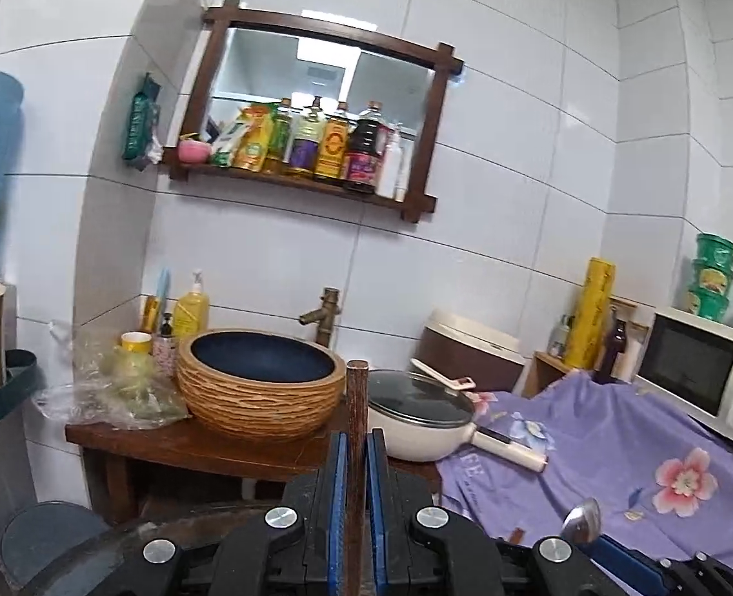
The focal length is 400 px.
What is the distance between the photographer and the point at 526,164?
1.183 meters

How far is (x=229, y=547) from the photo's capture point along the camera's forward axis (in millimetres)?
65

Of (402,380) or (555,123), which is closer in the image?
(402,380)

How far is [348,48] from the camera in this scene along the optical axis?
102.4 cm

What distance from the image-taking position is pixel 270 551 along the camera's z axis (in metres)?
0.066

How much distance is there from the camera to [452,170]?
1.142 m

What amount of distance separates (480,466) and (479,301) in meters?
0.579

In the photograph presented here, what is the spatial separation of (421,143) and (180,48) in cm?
73.7

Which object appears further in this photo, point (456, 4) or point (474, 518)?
point (456, 4)

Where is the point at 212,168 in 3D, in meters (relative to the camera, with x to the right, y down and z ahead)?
(-0.389, -0.339, 0.924)

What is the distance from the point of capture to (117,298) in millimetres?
841

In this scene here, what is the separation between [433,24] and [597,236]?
3.065 ft

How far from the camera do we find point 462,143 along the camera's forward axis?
3.720 feet

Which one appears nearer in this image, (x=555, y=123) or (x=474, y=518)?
(x=474, y=518)

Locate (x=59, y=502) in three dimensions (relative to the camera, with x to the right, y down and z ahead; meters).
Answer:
(-0.752, 0.471, 0.646)

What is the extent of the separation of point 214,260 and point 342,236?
14.50 inches

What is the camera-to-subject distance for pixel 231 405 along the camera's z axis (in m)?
0.690
